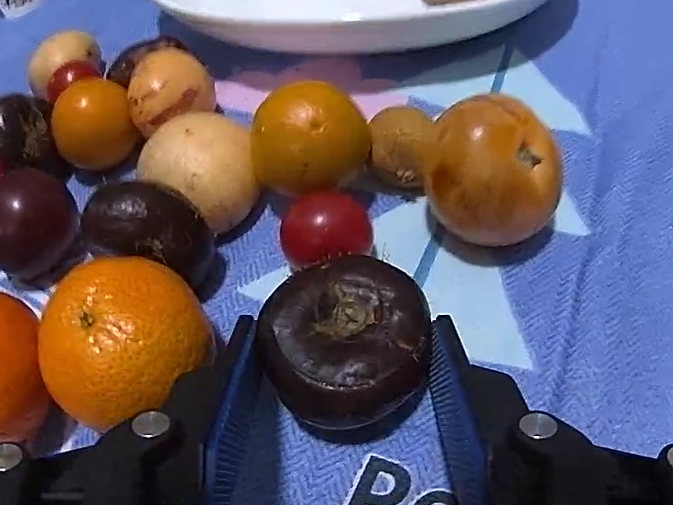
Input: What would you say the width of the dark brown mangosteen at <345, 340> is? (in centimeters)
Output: 4.1
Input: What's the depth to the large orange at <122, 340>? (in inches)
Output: 4.0
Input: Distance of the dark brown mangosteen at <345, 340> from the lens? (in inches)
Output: 4.4
